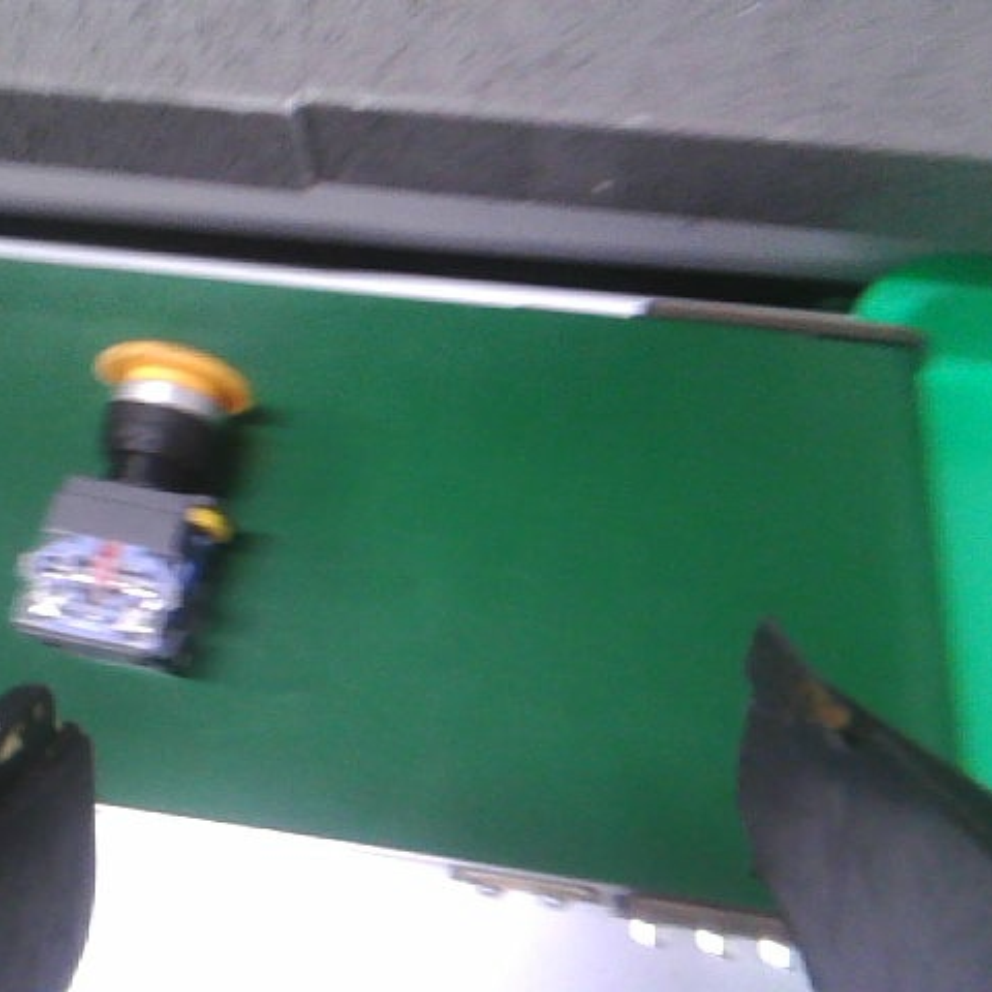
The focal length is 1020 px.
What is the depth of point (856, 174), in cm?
28.8
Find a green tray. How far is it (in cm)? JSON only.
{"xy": [528, 525], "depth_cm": 26.1}
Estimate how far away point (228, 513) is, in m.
0.264
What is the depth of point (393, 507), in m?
0.264
